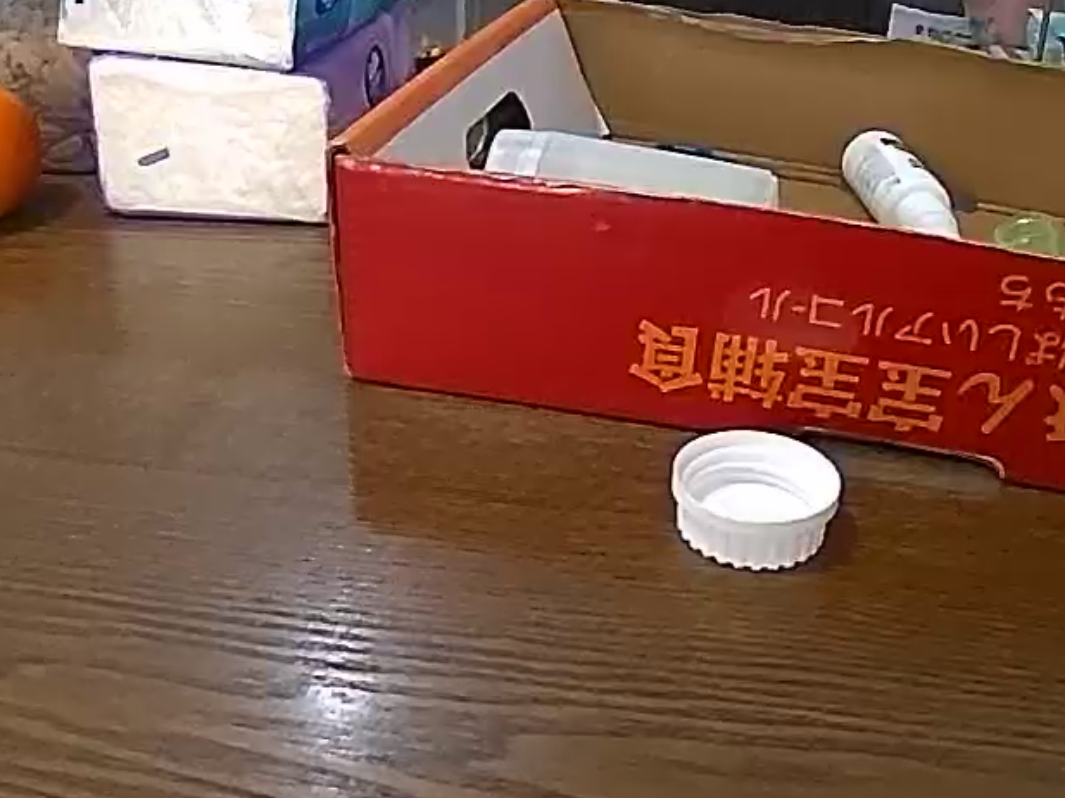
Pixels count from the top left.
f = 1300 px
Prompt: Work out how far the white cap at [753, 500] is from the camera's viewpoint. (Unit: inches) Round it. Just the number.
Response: 12

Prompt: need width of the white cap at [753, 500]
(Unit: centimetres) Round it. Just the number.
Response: 4

